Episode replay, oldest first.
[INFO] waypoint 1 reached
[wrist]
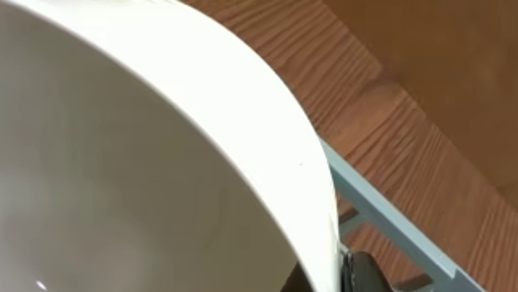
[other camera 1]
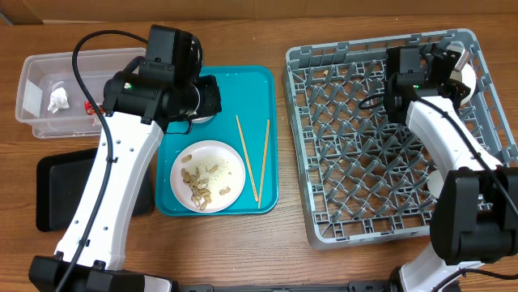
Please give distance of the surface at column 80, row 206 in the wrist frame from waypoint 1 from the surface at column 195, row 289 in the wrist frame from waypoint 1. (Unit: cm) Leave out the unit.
4
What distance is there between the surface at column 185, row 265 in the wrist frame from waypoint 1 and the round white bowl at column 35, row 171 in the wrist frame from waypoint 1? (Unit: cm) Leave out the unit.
4
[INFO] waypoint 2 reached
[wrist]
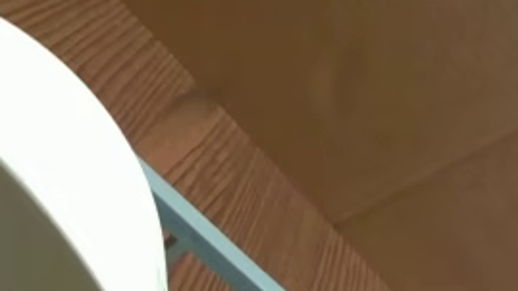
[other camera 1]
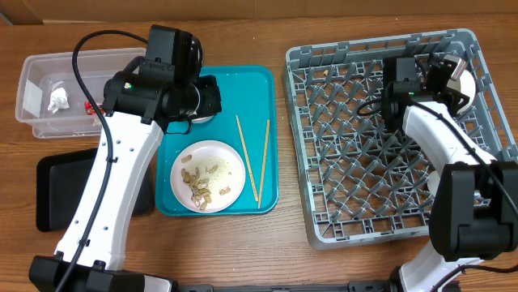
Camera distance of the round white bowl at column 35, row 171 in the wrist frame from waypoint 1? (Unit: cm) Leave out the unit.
14
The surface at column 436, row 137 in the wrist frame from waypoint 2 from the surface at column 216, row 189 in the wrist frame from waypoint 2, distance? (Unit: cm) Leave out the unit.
17
